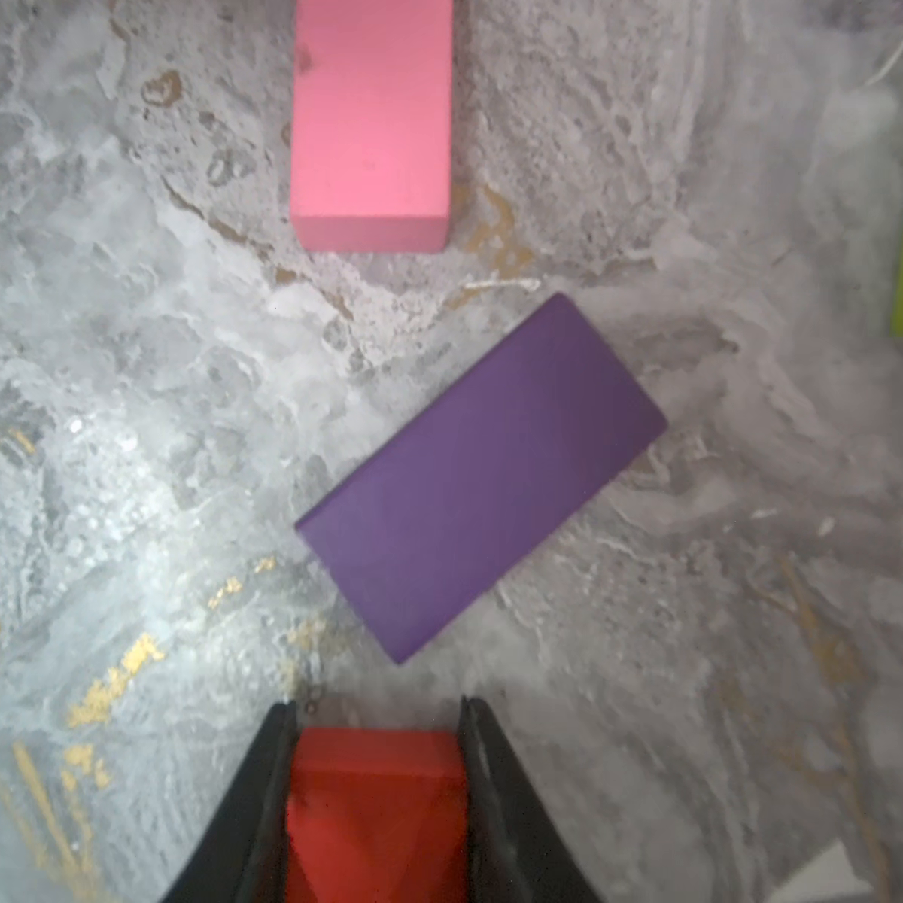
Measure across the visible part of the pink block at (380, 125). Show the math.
Real size ~ 2.8 cm
Opposite edges: (291, 124), (451, 127)
Apparent size = sqrt((451 - 291)**2 + (127 - 124)**2) = 160 px
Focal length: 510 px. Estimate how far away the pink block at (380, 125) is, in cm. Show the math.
Depth = focal length * real size / apparent size = 510 * 2.8 / 160 = 8.9 cm
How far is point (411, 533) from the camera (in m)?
0.085
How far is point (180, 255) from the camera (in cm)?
10.4
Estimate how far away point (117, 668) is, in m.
0.100
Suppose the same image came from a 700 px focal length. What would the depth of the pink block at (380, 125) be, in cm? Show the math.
Depth = focal length * real size / apparent size = 700 * 2.8 / 160 = 12.2 cm
